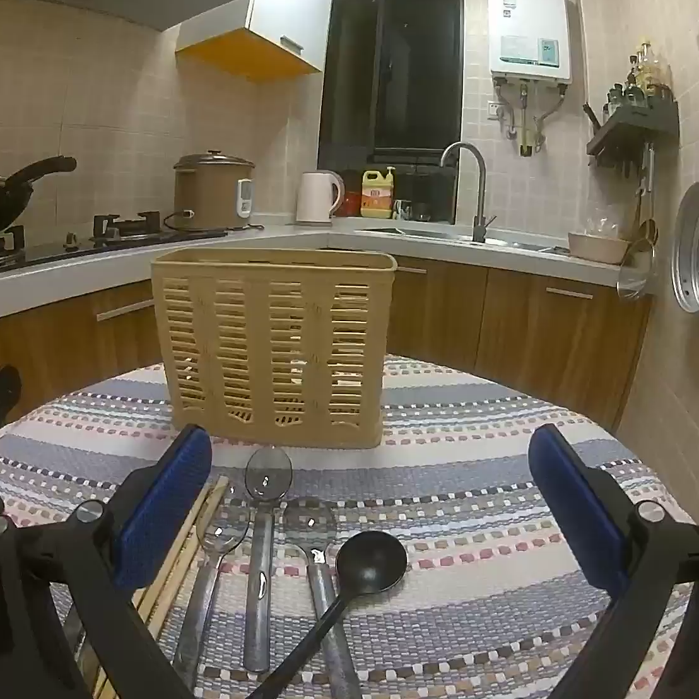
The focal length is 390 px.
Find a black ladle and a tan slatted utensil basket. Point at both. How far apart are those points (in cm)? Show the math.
Black ladle: pixel (374, 558), depth ≈ 18.4 cm
Tan slatted utensil basket: pixel (272, 342), depth ≈ 26.9 cm
Difference in the image plane ≈ 13.6 cm
Depth difference = 26.9 - 18.4 = 8.5 cm
Straight-line distance = √(difference in the image plane² + depth difference²) = √(13.6² + 8.5²) = 16.0 cm
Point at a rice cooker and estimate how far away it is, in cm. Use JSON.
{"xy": [212, 197], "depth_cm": 105.8}
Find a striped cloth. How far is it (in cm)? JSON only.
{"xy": [493, 609], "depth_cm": 16.2}
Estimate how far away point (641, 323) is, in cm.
95.1
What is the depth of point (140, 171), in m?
1.072
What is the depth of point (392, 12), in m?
1.485
